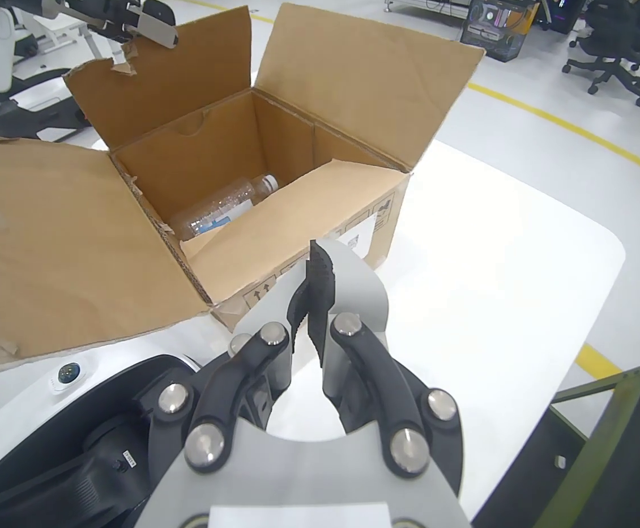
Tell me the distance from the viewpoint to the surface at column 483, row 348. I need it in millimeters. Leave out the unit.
340
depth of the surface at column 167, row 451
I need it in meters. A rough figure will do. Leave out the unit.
0.06
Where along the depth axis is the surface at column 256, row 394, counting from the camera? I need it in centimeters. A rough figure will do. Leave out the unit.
8
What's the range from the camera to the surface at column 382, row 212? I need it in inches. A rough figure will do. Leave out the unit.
11
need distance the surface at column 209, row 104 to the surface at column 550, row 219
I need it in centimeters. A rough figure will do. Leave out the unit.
57
